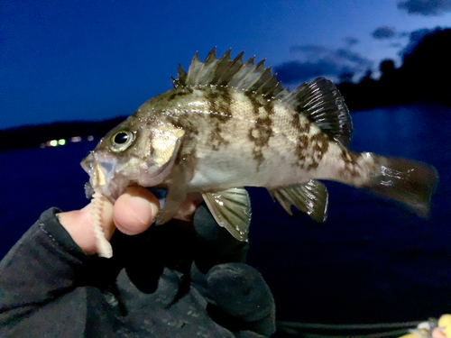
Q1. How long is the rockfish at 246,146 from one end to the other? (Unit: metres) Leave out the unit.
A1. 0.161

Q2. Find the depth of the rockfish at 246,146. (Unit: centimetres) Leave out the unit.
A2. 14.9

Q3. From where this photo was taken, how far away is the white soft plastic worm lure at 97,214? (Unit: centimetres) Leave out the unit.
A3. 13.7

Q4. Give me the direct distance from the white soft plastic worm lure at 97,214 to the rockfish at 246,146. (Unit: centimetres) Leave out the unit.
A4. 7.3

